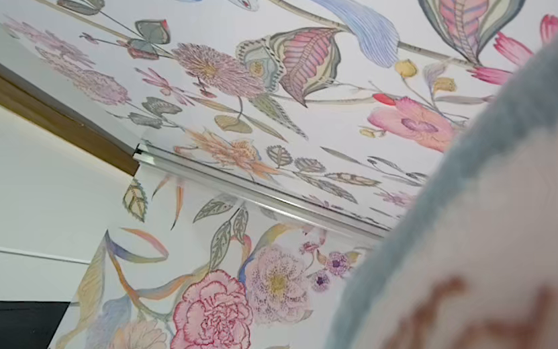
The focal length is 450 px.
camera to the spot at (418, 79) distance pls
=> 29.3cm
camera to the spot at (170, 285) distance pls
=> 91.1cm
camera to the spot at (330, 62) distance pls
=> 32.5cm
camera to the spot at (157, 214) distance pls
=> 94.7cm
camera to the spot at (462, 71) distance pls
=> 26.1cm
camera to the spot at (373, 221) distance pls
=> 81.4cm
